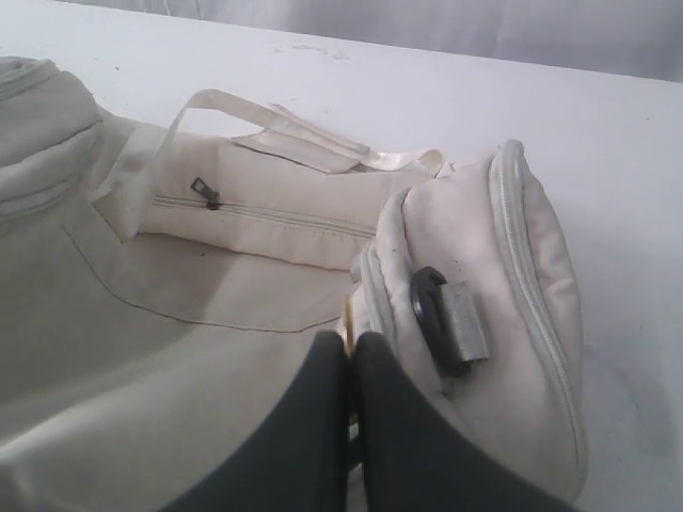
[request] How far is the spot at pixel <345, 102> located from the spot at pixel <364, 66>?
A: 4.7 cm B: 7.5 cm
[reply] B
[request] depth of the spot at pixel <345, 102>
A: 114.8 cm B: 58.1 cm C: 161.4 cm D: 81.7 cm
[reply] B
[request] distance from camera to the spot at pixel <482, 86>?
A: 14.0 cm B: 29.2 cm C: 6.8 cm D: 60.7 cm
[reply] D
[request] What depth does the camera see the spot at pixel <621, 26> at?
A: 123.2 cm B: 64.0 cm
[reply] B
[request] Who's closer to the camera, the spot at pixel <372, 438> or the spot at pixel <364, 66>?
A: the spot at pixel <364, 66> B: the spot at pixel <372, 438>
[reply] B
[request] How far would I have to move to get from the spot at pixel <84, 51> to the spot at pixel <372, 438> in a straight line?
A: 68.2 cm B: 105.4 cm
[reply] A
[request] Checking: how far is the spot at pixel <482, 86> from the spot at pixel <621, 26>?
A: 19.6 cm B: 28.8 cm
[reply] A
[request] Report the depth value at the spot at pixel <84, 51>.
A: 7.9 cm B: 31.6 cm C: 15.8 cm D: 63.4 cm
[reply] D
